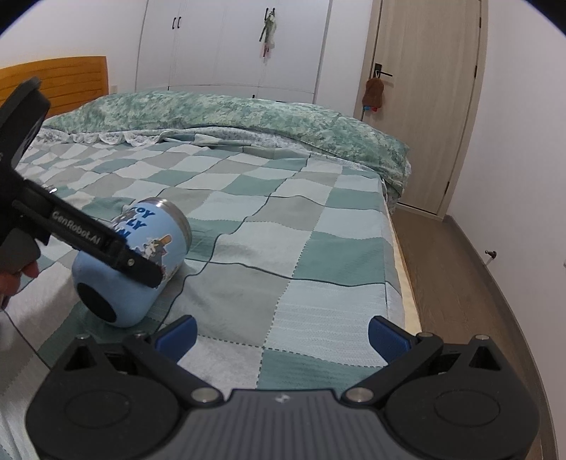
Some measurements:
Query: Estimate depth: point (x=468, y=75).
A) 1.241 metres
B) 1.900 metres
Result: A) 1.241 metres
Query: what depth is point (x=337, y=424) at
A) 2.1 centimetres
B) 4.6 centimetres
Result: B) 4.6 centimetres
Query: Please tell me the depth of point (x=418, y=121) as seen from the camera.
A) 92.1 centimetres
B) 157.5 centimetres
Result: B) 157.5 centimetres
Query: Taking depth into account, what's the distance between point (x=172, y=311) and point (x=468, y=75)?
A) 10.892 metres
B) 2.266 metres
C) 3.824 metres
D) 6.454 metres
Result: B) 2.266 metres
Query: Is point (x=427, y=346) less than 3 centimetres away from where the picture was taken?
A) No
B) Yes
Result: A) No
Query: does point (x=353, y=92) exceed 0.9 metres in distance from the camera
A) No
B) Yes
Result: B) Yes
